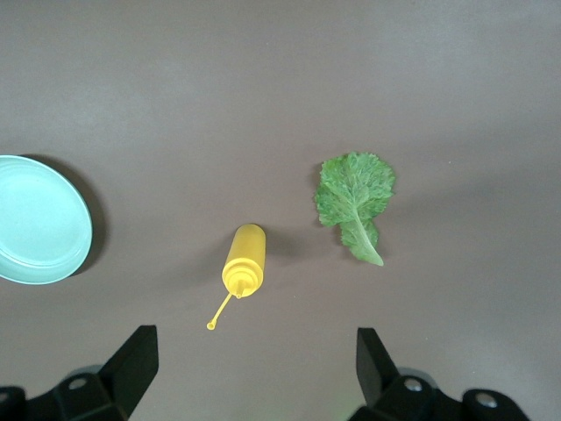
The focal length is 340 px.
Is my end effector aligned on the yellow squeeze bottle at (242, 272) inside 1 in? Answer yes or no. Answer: no
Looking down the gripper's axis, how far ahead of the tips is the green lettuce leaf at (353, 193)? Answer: 328 mm forward.
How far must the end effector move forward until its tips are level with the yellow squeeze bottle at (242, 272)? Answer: The yellow squeeze bottle at (242, 272) is 216 mm ahead.
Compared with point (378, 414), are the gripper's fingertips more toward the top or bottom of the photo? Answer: The gripper's fingertips are closer to the top edge than point (378, 414).
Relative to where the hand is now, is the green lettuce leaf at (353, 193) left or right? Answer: Right for the green lettuce leaf at (353, 193).
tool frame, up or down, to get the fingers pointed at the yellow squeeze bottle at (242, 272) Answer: For pointing at the yellow squeeze bottle at (242, 272), the required vertical shift in gripper coordinates is down.
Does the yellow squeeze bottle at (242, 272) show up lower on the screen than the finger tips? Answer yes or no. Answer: No.
